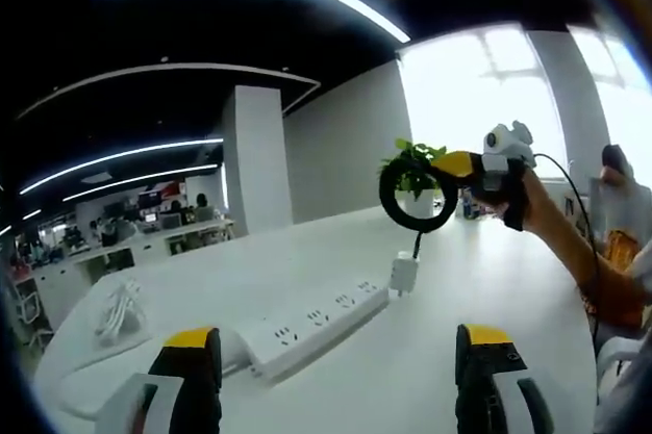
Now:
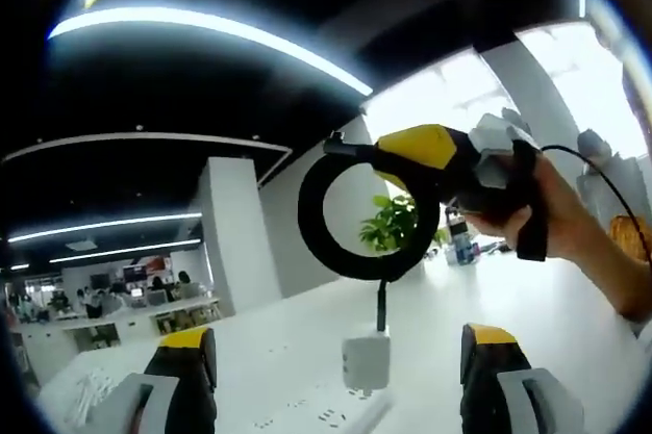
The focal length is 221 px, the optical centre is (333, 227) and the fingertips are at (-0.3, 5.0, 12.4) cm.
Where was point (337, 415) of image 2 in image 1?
[349, 300]
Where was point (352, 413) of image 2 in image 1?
[360, 300]
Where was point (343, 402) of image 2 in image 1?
[353, 292]
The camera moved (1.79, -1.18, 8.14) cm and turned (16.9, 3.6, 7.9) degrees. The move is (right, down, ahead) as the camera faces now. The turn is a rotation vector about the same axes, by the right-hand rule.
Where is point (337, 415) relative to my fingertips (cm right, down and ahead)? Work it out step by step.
Same point in image 1: (349, 300)
Lens distortion: too large to triangulate
Estimated depth ≈ 14.7 cm
Right of the camera ≈ 0.5 cm
Down from the camera ≈ 17.2 cm
From the fingertips = (right, down, depth) - fingertips = (0.5, 17.2, 14.7) - (-0.3, 5.0, 12.4) = (0.8, 12.2, 2.3) cm
Is that point where the fingertips would close? no
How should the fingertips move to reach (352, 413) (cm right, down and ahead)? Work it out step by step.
Same point in image 1: (360, 300)
Lens distortion: too large to triangulate
Estimated depth ≈ 15.0 cm
Right of the camera ≈ 1.8 cm
Down from the camera ≈ 17.2 cm
From the fingertips = (right, down, depth) - fingertips = (1.8, 17.2, 15.0) - (-0.3, 5.0, 12.4) = (2.1, 12.2, 2.6) cm
Is that point where the fingertips would close? no
